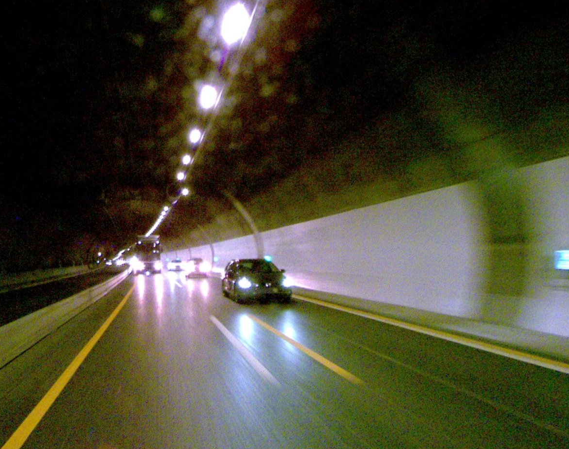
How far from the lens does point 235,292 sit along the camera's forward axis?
15841 millimetres

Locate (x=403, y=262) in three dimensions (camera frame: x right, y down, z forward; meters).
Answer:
(3.09, 1.13, 13.93)

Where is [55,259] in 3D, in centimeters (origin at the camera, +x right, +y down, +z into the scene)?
(-2279, 329, 3982)

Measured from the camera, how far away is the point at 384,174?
13.8 meters

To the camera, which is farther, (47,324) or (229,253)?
(229,253)

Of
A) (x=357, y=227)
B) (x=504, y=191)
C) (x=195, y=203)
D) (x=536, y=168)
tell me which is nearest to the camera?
(x=536, y=168)

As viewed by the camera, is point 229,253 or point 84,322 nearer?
point 84,322

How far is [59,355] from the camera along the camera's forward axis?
684 centimetres

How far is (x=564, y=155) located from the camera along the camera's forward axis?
885 cm

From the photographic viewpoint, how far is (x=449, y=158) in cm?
1114

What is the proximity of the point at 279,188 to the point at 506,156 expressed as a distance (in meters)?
12.1

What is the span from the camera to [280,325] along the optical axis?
10471 millimetres

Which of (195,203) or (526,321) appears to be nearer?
(526,321)

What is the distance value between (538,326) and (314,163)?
29.1 ft

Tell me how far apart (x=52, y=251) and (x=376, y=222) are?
34.0 meters

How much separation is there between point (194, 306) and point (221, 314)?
103 inches

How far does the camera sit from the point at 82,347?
7.52 meters

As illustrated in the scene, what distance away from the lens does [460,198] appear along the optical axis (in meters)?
11.4

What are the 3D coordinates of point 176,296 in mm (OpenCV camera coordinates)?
(-4513, 2994, 17822)

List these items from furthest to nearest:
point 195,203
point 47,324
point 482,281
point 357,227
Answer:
point 195,203
point 357,227
point 482,281
point 47,324

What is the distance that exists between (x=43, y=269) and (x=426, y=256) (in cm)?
3246

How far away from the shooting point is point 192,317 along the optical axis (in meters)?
11.7

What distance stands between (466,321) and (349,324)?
2.40 metres
